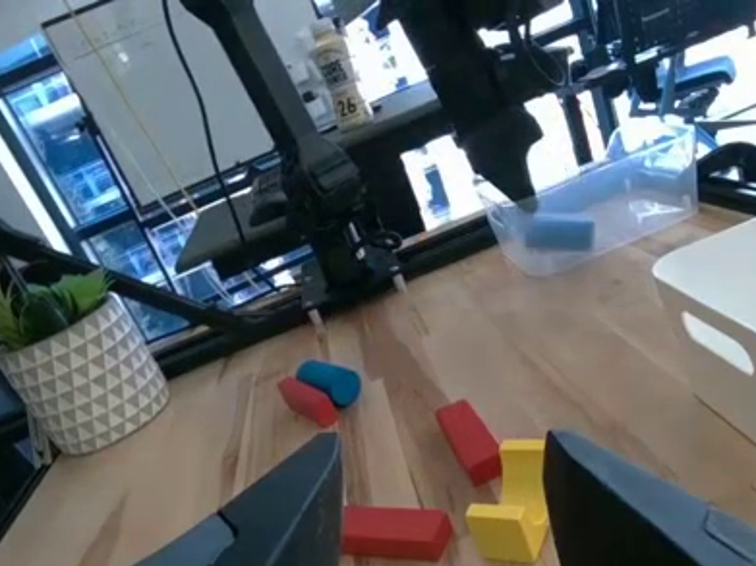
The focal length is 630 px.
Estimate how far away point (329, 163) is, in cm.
69.8
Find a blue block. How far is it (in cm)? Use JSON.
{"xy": [325, 375], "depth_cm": 52.8}
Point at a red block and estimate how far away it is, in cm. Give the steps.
Location: (385, 532)
Endpoints: (395, 556), (398, 508)
Apparent size = √((398 − 395)² + (556 − 508)²) = 48 px
Physical size ≈ 2.6 cm
Depth = focal length × physical size ÷ apparent size = 630 × 2.6 ÷ 48 = 34.1 cm
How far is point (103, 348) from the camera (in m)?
0.619
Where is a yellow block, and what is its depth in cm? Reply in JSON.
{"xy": [509, 524], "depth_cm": 30.0}
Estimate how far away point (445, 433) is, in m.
0.417
